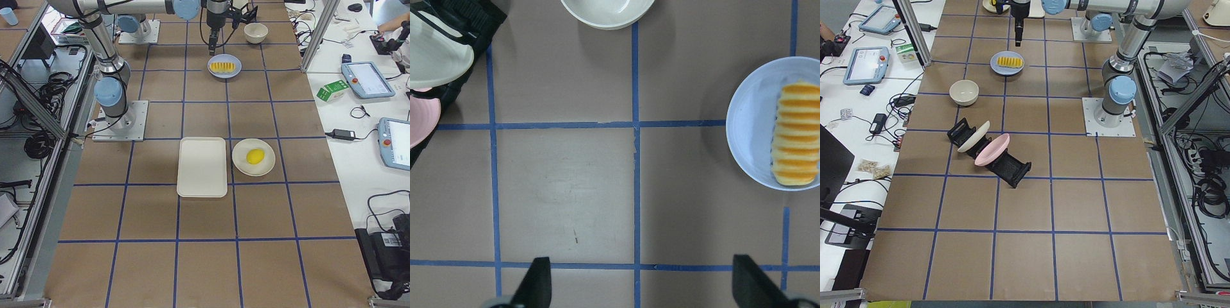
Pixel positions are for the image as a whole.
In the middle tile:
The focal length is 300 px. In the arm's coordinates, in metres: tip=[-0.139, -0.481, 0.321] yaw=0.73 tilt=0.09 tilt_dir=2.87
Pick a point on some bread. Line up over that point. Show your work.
Bread: pixel (794, 135)
Where the gripper would land: (636, 182)
Error right in the image ≈ 0.232 m
Error up in the image ≈ 0.072 m
Image right, in the arm's axes = (cos(yaw), sin(yaw)) = (cos(0.73), sin(0.73)) = (0.745, 0.667)
Image up, in the arm's axes = (-sin(yaw), cos(yaw)) = (-0.667, 0.745)
Move = error right × image right + error up × image up = 0.232 × (0.745, 0.667) + 0.072 × (-0.667, 0.745) = (0.125, 0.208) m
New position = tip + move = (-0.139, -0.481) + (0.125, 0.208) = (-0.014, -0.273) m
Distance to move = √(0.125² + 0.208²) = 0.243 m
Lined up before the move (within 0.02 m)? 0.243 ≥ 0.02, so no
